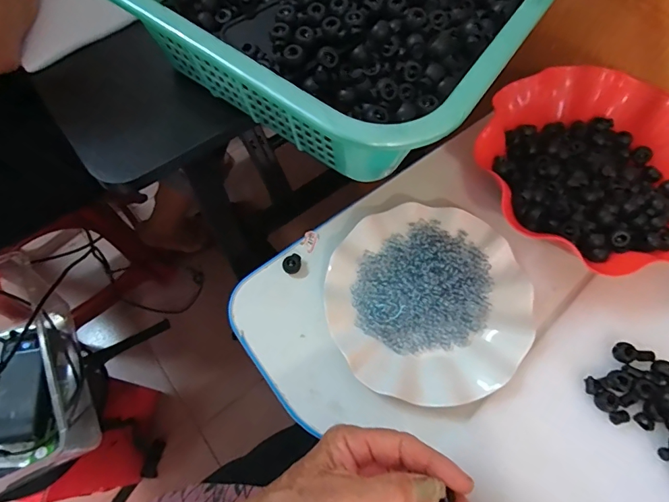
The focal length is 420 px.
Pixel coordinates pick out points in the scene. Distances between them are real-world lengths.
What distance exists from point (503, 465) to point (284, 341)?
209 mm

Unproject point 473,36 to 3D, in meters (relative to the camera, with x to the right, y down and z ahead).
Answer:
(0.103, -0.160, 0.316)

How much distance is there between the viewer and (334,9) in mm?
330

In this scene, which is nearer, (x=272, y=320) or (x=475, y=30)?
(x=475, y=30)

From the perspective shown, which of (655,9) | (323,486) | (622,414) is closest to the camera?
(323,486)

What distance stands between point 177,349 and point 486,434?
850mm

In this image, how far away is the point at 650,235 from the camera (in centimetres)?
38.9

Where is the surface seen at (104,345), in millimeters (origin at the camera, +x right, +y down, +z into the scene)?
(-558, 228, 1009)

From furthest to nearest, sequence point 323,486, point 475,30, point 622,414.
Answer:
point 622,414, point 475,30, point 323,486

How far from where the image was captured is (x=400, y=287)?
395 mm

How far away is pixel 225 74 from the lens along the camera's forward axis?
31.8cm

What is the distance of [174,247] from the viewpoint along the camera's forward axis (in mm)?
1029

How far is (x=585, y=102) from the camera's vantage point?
18.01 inches

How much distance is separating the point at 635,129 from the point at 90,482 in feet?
3.10

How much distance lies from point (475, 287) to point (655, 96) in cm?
27.2

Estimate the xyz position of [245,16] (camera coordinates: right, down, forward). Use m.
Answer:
(-0.074, -0.195, 0.350)

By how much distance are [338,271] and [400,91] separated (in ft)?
0.54

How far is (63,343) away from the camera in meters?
0.72

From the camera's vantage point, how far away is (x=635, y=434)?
1.154 feet

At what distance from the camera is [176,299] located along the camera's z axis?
1.06 m

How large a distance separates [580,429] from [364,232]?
0.810 ft

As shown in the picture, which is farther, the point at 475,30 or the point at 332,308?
the point at 332,308

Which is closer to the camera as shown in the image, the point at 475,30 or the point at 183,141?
the point at 475,30
